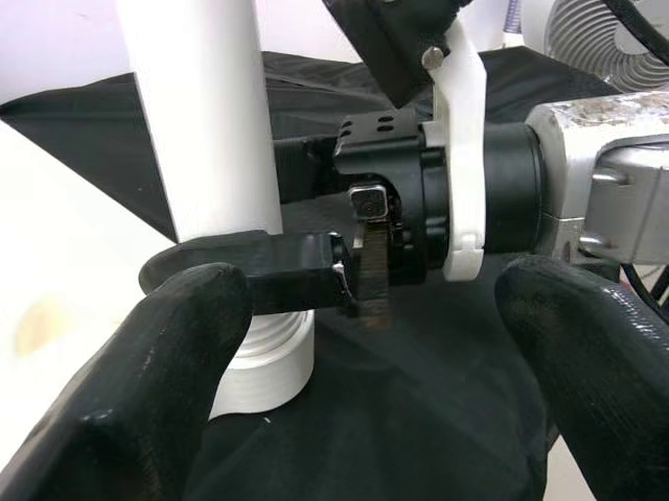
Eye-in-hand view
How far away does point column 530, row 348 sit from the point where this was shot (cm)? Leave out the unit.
8.7
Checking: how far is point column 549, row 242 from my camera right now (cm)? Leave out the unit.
13.3
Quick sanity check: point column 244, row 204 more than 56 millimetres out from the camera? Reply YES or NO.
YES.
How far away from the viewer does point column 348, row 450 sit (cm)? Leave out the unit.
16.9
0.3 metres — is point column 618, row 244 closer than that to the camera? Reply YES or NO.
YES.
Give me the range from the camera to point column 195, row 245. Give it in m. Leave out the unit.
0.124
